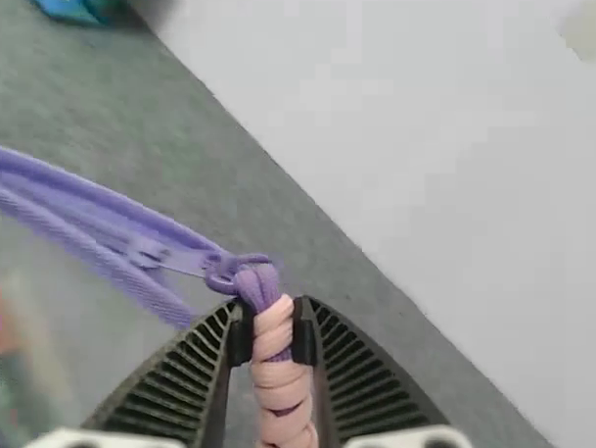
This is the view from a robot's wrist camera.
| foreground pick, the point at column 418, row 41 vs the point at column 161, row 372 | the point at column 161, row 372 |
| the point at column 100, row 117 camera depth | 47.7cm |
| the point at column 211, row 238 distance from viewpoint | 46.0cm |
